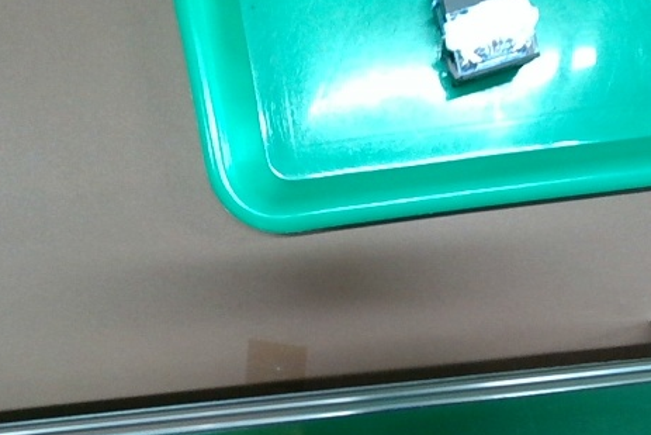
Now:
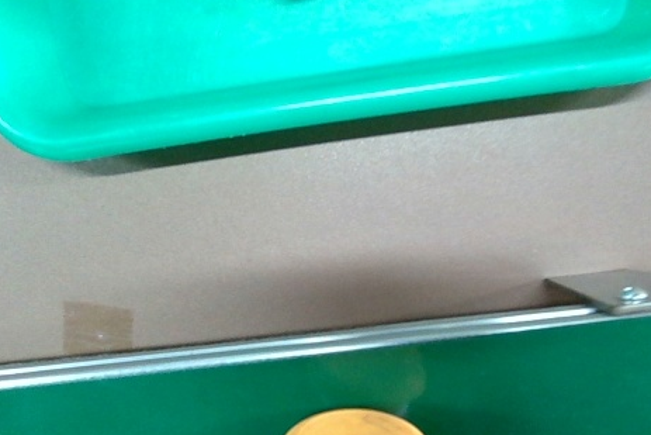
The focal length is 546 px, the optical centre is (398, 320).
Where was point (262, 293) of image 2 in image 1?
[417, 334]
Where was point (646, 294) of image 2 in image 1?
out of view
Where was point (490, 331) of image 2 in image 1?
[646, 380]
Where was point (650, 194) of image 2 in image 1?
out of view
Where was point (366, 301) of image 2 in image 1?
[503, 340]
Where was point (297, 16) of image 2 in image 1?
[460, 110]
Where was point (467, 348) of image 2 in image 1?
[630, 393]
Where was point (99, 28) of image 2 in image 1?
[293, 118]
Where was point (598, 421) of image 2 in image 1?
out of view
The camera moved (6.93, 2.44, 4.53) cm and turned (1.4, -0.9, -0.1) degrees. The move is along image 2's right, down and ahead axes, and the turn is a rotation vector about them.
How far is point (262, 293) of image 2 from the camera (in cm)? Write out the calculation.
Match in image 1: (417, 334)
Lens distortion: small
Without the rotation = (417, 334) rotated by (-1.4, 0.9, 0.1) degrees = (426, 347)
Shift in x = 426 - 262 = 164 px
Pixels from centre = 426 - 398 = 28 px
Depth = (focal length × move right - pixels from centre × move ahead) / shift = (546 × 6.93 - 28 × 4.53) / 164 = (3783.78 - 126.84) / 164 = 3656.94 / 164 = 22.3 cm
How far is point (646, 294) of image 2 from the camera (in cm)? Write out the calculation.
Match in image 1: out of view, so can't triangulate
Estimated depth ≈ 16.0 cm
